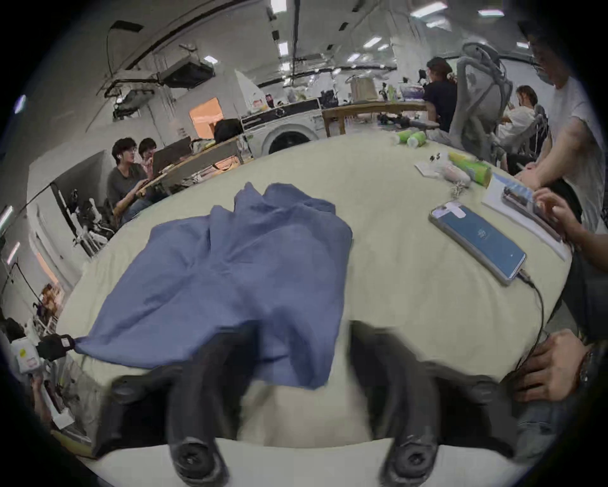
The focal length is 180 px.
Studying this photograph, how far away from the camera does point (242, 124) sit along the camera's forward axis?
1086 millimetres

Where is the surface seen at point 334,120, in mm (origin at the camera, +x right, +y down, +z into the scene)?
(231, -932, 1154)

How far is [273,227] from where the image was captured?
24.6 centimetres

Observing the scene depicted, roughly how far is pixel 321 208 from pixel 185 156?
1560 mm

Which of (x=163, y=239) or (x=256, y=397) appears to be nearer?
(x=256, y=397)

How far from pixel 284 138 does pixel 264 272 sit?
51.30 inches

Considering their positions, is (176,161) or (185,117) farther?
(185,117)

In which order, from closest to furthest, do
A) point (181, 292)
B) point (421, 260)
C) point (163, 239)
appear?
point (421, 260), point (181, 292), point (163, 239)

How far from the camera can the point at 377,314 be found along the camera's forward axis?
0.15 metres

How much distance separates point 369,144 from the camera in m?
0.61

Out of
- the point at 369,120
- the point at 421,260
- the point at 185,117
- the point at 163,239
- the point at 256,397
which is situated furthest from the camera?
the point at 369,120

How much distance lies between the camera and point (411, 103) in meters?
0.98

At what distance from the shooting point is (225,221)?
0.28 metres

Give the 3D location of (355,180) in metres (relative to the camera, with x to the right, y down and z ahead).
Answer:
(0.109, -0.134, 0.361)

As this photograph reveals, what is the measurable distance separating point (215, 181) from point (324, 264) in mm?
813

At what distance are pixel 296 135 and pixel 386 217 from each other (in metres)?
1.23

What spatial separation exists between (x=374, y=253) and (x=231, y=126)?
135.0cm

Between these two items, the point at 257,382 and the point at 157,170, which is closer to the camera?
the point at 257,382

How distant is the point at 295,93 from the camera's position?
1070 millimetres

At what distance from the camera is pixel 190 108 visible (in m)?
4.04

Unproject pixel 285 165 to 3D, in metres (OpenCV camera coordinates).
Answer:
(-0.066, -0.280, 0.604)

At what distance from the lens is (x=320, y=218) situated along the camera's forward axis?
227 mm

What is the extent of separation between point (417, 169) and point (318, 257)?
0.36 m
